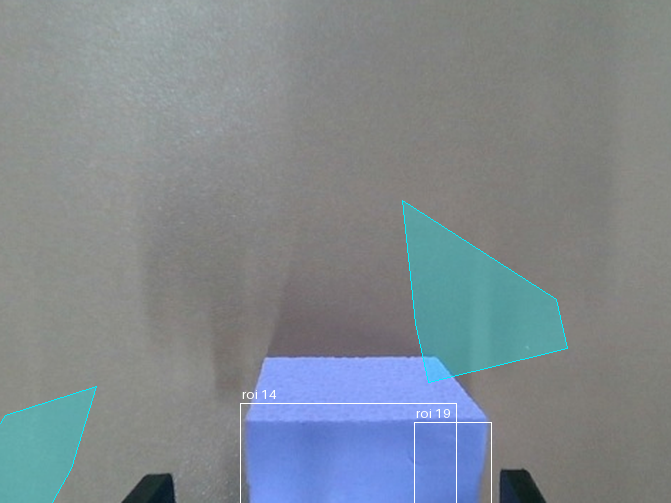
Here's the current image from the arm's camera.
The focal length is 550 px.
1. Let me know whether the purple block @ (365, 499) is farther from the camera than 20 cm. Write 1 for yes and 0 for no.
0
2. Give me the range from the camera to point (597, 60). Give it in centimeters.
18.8 cm
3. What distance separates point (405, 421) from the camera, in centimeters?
13.4 cm
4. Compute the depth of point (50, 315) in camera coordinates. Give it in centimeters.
18.8 cm
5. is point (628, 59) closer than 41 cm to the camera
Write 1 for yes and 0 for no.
1
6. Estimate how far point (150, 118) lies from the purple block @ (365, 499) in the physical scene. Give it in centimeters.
13.5 cm
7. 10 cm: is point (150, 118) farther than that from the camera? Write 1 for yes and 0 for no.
1
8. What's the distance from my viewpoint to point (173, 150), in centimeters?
18.6 cm
